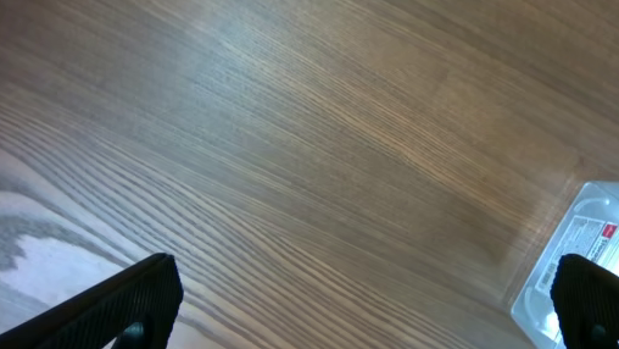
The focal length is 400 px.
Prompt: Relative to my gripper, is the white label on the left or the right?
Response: Right

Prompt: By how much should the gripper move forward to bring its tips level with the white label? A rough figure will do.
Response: 20 centimeters

